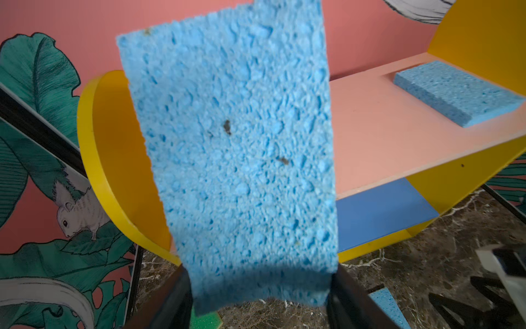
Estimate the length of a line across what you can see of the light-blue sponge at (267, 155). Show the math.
Actual span ≈ 6.6 cm
Edges: (151, 168), (332, 148)
Apparent span = √((332 − 151)² + (168 − 148)²) = 182 px
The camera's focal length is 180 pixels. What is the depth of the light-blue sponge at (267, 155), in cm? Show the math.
Depth = focal length × actual span ÷ apparent span = 180 × 6.6 ÷ 182 = 6.5 cm
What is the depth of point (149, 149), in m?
0.066
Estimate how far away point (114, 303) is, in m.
0.539
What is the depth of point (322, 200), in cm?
6.8
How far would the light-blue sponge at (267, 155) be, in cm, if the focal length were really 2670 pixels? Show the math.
Depth = focal length × actual span ÷ apparent span = 2670 × 6.6 ÷ 182 = 96.8 cm
